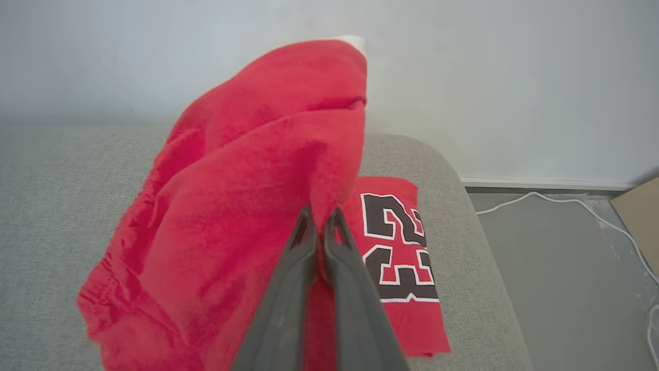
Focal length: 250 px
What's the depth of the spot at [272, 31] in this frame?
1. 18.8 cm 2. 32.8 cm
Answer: 2.
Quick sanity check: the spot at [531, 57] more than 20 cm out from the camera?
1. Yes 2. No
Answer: 1.
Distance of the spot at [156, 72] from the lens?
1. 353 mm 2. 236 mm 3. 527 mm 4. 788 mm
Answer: 1.
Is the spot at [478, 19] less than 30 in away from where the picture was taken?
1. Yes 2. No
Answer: 1.
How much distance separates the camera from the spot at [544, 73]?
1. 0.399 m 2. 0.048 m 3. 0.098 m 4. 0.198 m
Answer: 1.
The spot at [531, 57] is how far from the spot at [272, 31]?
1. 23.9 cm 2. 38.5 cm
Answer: 2.
